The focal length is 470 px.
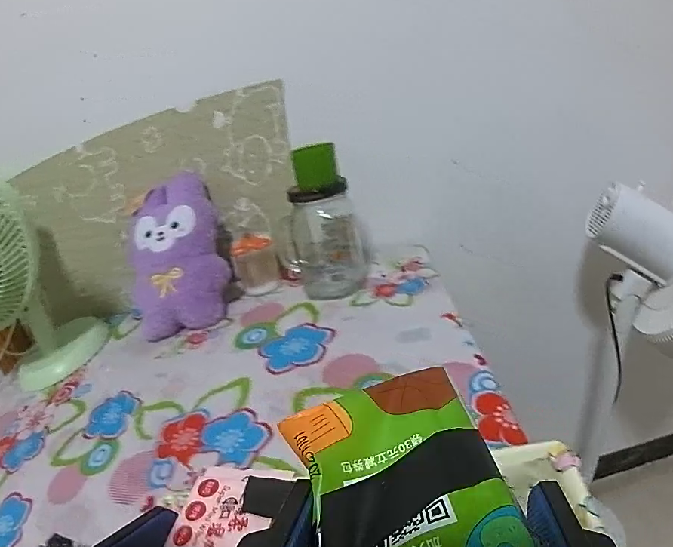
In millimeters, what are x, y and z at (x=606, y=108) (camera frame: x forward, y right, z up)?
(624, 407, 289)

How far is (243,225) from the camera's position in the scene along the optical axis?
0.691 meters

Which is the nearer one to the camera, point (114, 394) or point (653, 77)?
point (114, 394)

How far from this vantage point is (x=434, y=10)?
1.895 feet

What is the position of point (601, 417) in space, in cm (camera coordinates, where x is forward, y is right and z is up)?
(69.9, 46.8, -24.4)

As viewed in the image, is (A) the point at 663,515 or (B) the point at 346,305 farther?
(A) the point at 663,515

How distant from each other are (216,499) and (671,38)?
2.855ft

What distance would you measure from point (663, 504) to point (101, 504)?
1209 millimetres

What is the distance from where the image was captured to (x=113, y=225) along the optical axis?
67.6cm

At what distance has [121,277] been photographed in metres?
0.709

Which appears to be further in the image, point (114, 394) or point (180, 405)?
point (114, 394)

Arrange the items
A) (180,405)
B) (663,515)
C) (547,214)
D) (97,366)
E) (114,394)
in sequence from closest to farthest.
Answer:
(180,405) → (114,394) → (97,366) → (547,214) → (663,515)

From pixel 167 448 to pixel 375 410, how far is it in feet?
1.095

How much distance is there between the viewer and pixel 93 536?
29.8 centimetres

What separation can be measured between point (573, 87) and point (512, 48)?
0.114m

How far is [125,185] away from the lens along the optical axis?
656mm

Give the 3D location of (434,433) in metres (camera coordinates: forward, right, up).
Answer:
(0.109, 0.024, -0.040)

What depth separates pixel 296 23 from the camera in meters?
0.584

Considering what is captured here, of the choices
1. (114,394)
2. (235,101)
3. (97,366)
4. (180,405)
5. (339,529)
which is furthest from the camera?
(235,101)

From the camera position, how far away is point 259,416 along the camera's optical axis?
0.397 metres

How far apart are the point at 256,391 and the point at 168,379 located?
0.417ft

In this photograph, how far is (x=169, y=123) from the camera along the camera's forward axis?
24.75 inches

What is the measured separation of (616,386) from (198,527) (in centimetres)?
72.1
